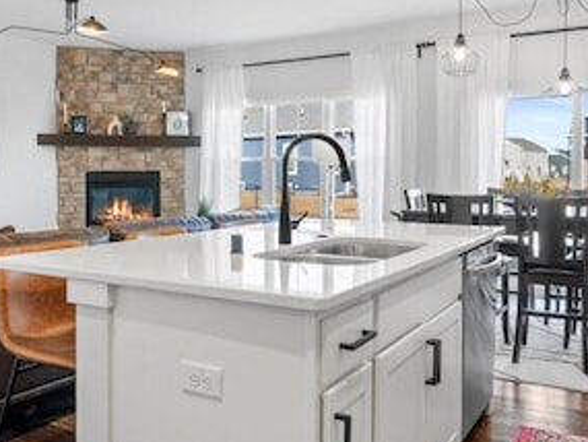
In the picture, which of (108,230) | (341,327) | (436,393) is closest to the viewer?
(341,327)

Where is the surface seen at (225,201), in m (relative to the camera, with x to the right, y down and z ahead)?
(-0.84, -0.25, 7.68)

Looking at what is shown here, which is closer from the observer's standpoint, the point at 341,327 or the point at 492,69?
the point at 341,327

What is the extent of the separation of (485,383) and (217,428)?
1.86 metres

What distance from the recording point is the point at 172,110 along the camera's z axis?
309 inches

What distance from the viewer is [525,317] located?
391cm

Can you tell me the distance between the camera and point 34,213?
7.20m

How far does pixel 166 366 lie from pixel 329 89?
568 cm

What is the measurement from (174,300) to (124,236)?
1.81m

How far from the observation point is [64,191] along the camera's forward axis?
7417 mm

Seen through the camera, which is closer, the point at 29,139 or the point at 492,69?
the point at 492,69

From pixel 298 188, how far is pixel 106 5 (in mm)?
3027

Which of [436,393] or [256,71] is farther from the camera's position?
[256,71]

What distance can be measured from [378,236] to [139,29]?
16.5 ft

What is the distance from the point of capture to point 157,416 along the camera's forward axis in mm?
1617

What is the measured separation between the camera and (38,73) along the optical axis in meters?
7.11

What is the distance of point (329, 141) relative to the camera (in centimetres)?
233

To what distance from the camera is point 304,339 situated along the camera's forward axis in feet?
4.56

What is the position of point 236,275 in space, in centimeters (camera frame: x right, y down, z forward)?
(-15, 14, 160)

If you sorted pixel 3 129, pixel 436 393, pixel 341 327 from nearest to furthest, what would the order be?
1. pixel 341 327
2. pixel 436 393
3. pixel 3 129

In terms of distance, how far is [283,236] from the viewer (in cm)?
229

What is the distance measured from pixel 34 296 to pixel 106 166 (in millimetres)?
5579

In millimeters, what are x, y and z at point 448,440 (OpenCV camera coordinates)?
(587, 831, 2427)
